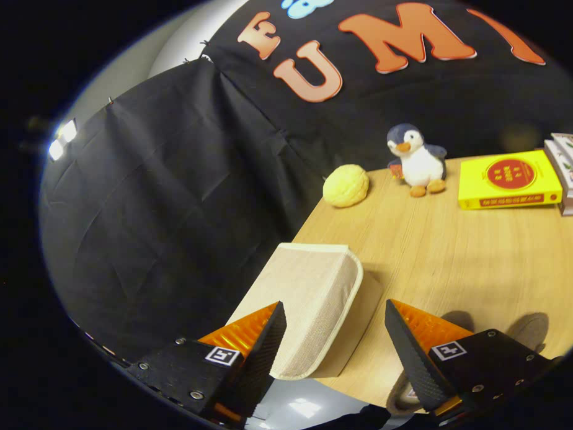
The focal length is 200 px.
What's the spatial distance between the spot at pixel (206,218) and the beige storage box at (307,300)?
78.9 cm
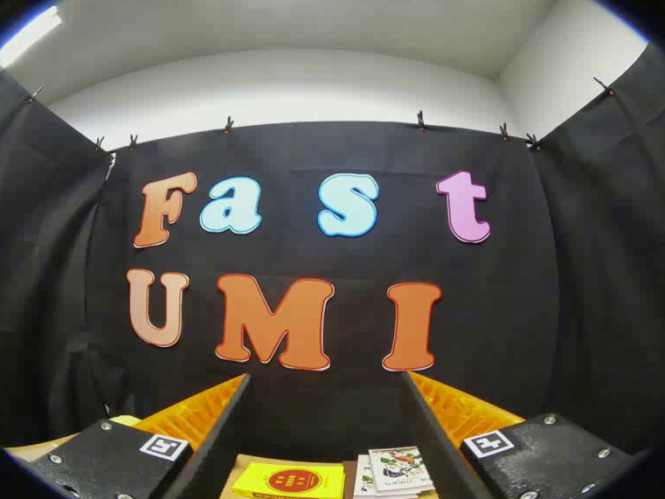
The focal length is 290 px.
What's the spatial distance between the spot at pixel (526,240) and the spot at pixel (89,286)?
171.7 cm
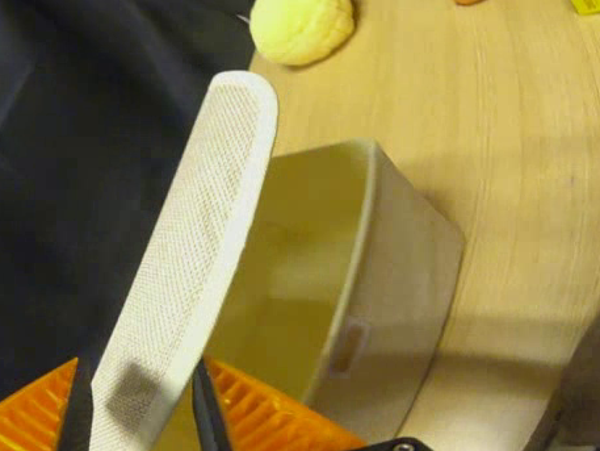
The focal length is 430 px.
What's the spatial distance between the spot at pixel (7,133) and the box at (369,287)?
82.8 cm
